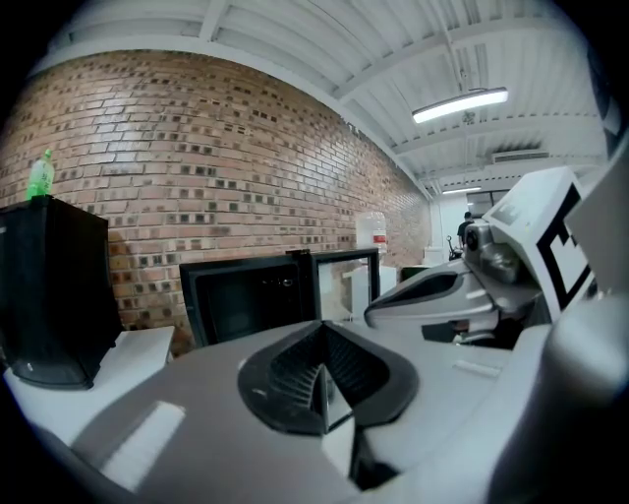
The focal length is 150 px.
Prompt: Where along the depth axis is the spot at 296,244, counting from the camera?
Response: 94.8 cm

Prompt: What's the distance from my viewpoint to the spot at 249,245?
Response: 75.3 cm

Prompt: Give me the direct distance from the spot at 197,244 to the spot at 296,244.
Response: 56.1 cm

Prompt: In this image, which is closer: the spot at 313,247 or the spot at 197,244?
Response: The spot at 197,244

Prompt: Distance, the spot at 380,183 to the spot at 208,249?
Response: 200.3 cm

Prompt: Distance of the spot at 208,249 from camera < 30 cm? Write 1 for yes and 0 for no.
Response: 0

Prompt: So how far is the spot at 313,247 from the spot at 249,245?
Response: 43.9 cm

